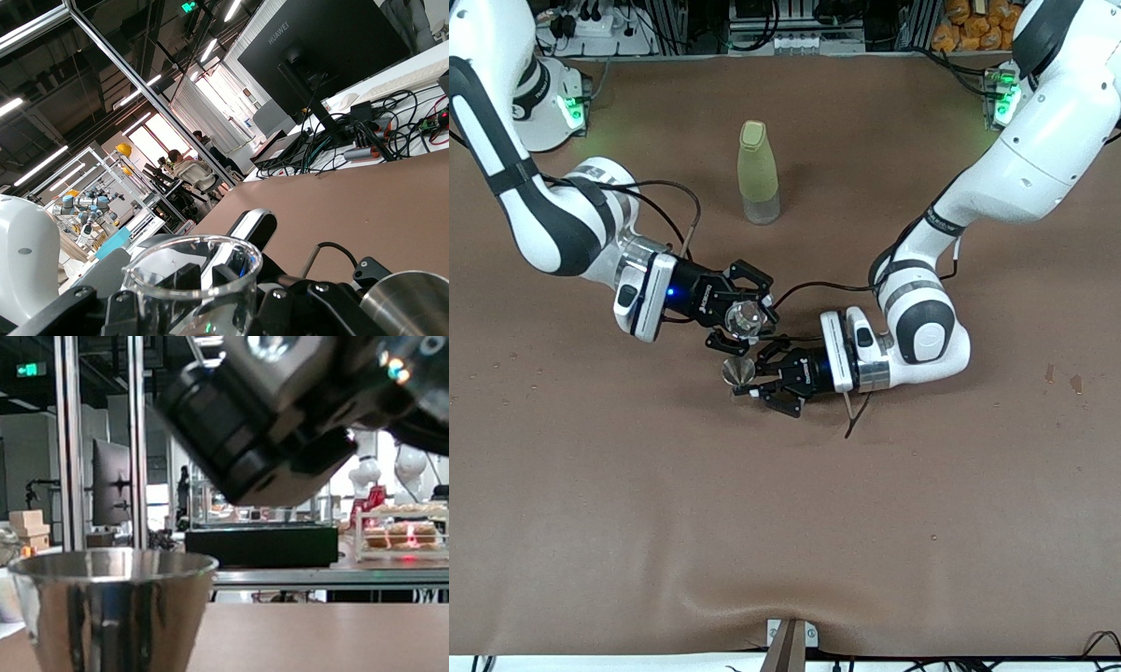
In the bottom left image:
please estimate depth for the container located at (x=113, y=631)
Looks like 0.108 meters.
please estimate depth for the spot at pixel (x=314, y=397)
Looks like 0.213 meters.
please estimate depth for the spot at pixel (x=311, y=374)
Looks like 0.204 meters.
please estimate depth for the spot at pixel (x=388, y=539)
Looks like 2.115 meters.
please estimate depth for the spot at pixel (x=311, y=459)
Looks like 0.234 meters.
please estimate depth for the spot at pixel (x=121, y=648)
Looks like 0.110 meters.
